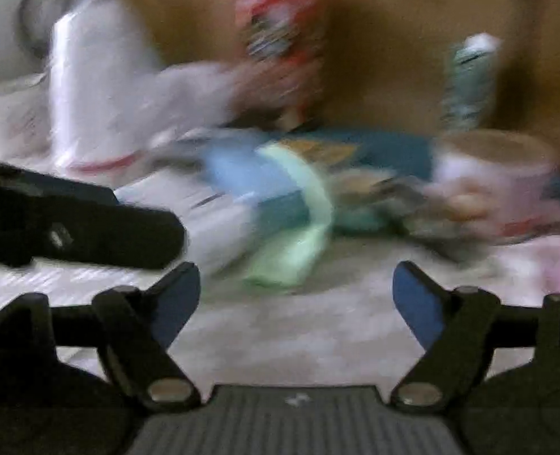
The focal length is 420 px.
Find any cup. Give the pixel, then the depth in centimeters.
(499, 168), 23.7 cm
depth from camera for point (114, 32)
Answer in a sentence.
The camera is separated from point (114, 32) by 30.8 cm.
Depth comparison between point (216, 356) and point (68, 104): which is farther? Answer in a sentence.
Ranking point (216, 356) and point (68, 104) by depth, the farther comes out as point (68, 104).
